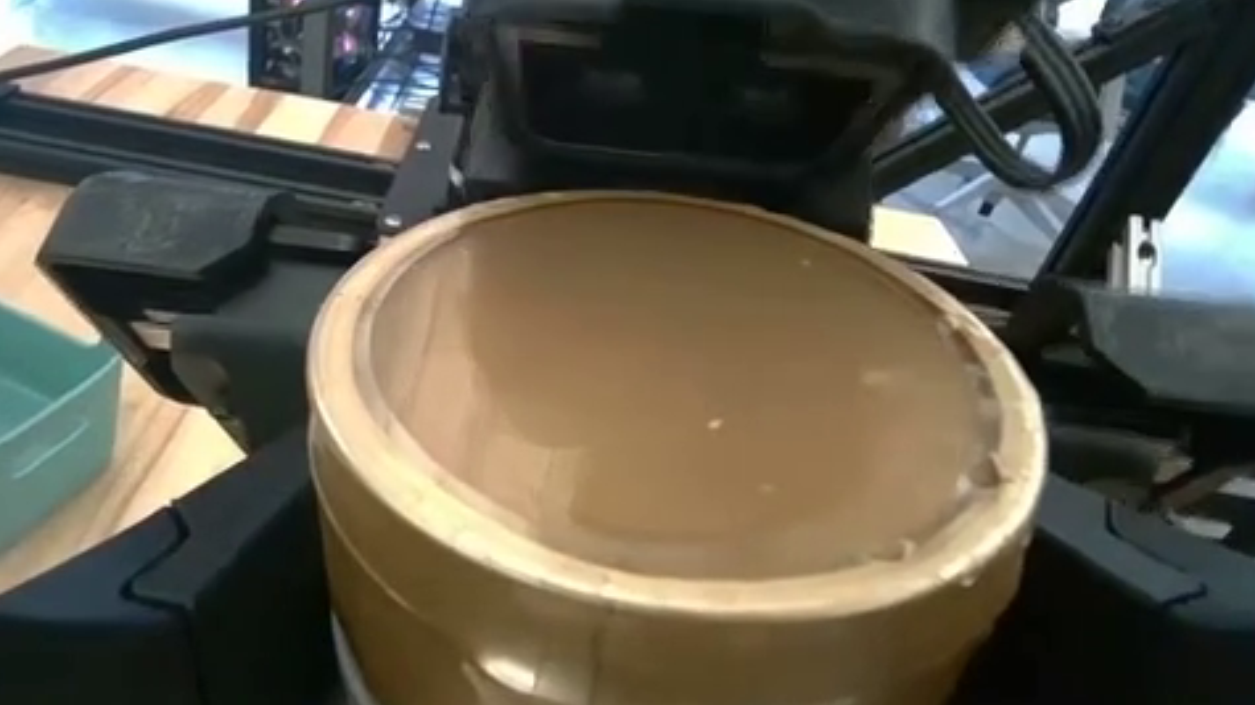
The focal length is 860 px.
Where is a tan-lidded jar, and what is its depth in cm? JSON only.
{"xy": [677, 429], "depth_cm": 7.4}
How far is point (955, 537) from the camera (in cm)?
6.2
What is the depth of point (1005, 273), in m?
0.579
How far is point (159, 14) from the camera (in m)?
3.012
